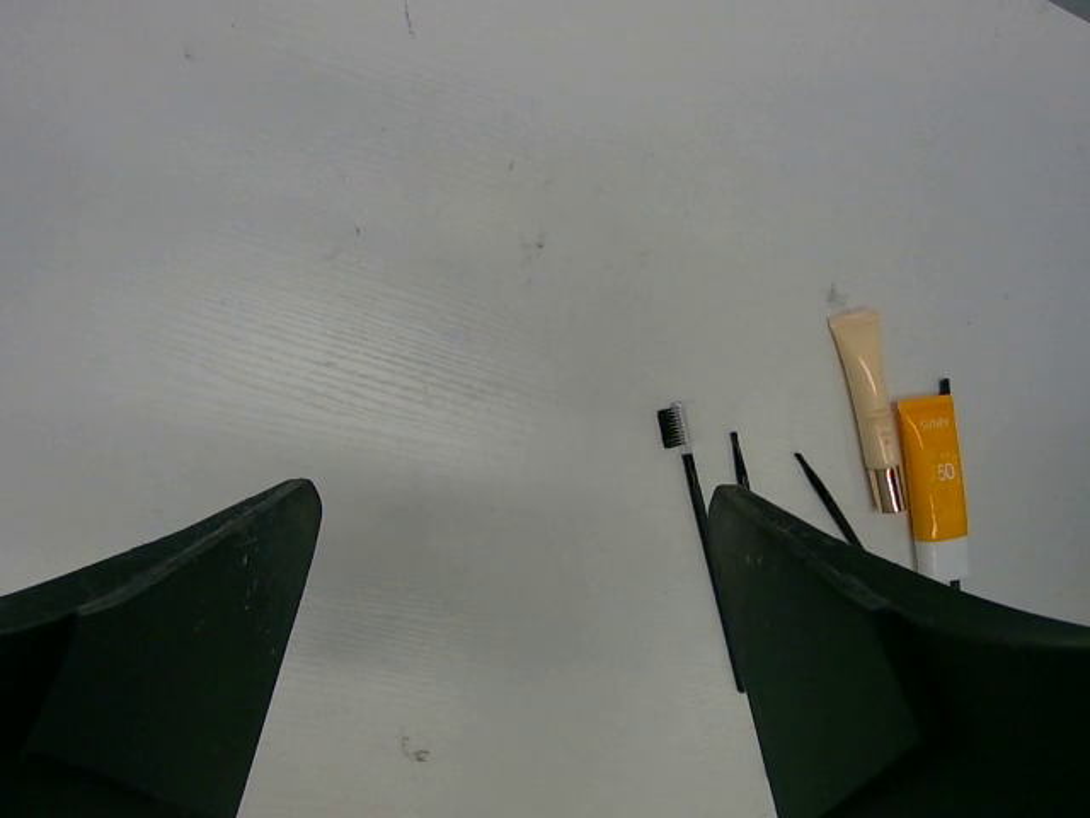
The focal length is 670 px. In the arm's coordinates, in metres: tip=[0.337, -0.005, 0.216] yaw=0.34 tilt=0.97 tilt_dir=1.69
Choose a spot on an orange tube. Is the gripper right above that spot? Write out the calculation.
Orange tube: pixel (929, 478)
Where the gripper would land: (411, 473)
Gap right in the image ≈ 0.313 m
Gap up in the image ≈ -0.006 m
Image right, in the arm's axes = (cos(yaw), sin(yaw)) = (cos(0.34), sin(0.34)) = (0.943, 0.333)
Image up, in the arm's axes = (-sin(yaw), cos(yaw)) = (-0.333, 0.943)
Move = gap right * image right + gap up * image up = 0.313 * (0.943, 0.333) + (-0.006) * (-0.333, 0.943) = (0.297, 0.099) m
Target = tip + move = (0.337, -0.005) + (0.297, 0.099) = (0.634, 0.094) m
Distance to move = sqrt(0.297^2 + 0.099^2) = 0.313 m
Lined up (within 0.02 m)? 0.313 >= 0.02, so no
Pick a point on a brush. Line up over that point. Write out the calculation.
Brush: pixel (695, 495)
Where the gripper would land: (411, 473)
Gap right in the image ≈ 0.159 m
Gap up in the image ≈ -0.014 m
Image right, in the arm's axes = (cos(yaw), sin(yaw)) = (cos(0.34), sin(0.34)) = (0.943, 0.333)
Image up, in the arm's axes = (-sin(yaw), cos(yaw)) = (-0.333, 0.943)
Move = gap right * image right + gap up * image up = 0.159 * (0.943, 0.333) + (-0.014) * (-0.333, 0.943) = (0.155, 0.040) m
Target = tip + move = (0.337, -0.005) + (0.155, 0.040) = (0.492, 0.035) m
Distance to move = sqrt(0.155^2 + 0.040^2) = 0.160 m
Already lined up (within 0.02 m)? 0.160 >= 0.02, so no
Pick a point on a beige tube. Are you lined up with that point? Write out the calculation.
Beige tube: pixel (866, 409)
Where the gripper would land: (411, 473)
Gap right in the image ≈ 0.274 m
Gap up in the image ≈ 0.037 m
Image right, in the arm's axes = (cos(yaw), sin(yaw)) = (cos(0.34), sin(0.34)) = (0.943, 0.333)
Image up, in the arm's axes = (-sin(yaw), cos(yaw)) = (-0.333, 0.943)
Move = gap right * image right + gap up * image up = 0.274 * (0.943, 0.333) + 0.037 * (-0.333, 0.943) = (0.246, 0.126) m
Target = tip + move = (0.337, -0.005) + (0.246, 0.126) = (0.583, 0.121) m
Distance to move = sqrt(0.246^2 + 0.126^2) = 0.276 m
Lined up (within 0.02 m)? 0.276 >= 0.02, so no
